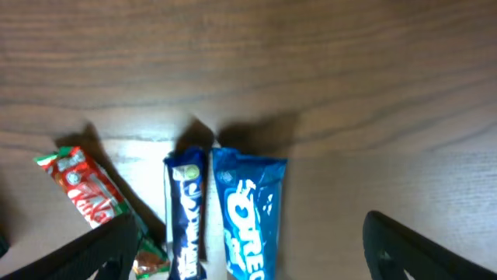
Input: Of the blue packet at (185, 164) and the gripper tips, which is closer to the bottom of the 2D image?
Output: the gripper tips
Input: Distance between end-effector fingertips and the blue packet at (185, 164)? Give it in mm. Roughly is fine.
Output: 104mm
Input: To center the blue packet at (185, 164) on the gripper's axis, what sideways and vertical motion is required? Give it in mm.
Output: left 46mm; down 24mm
